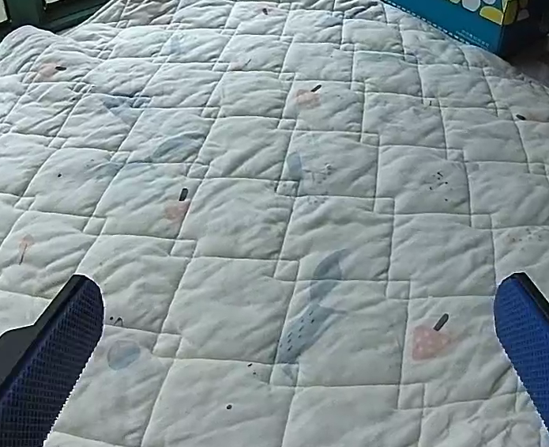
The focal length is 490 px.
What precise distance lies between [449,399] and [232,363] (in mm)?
134

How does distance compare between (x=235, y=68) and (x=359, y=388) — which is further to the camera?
(x=235, y=68)

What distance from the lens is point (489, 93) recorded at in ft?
1.52

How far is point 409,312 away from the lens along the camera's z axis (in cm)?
31.4

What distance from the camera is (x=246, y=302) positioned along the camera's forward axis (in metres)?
0.32

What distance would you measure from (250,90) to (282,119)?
0.184ft

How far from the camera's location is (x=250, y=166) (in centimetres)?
40.4

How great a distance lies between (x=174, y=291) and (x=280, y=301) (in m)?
0.07

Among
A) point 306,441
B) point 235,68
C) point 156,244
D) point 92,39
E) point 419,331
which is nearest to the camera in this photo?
point 306,441

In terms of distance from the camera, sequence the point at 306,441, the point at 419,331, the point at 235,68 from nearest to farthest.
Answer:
1. the point at 306,441
2. the point at 419,331
3. the point at 235,68

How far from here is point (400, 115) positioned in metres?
0.44

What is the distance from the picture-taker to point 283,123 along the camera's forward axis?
0.44 m

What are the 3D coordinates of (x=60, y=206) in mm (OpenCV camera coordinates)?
(-178, -9, 377)

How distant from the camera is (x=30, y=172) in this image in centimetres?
40.1

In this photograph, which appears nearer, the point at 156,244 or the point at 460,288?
the point at 460,288

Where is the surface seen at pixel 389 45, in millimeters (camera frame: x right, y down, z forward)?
(134, -203, 525)

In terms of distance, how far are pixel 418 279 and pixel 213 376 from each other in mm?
152

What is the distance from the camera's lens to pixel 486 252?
339mm

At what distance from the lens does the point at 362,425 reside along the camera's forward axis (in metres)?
0.27

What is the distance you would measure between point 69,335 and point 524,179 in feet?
1.28

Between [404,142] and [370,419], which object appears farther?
[404,142]

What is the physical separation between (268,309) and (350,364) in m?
0.07

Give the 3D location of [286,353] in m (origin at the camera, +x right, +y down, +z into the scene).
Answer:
(0.007, 0.082, 0.298)
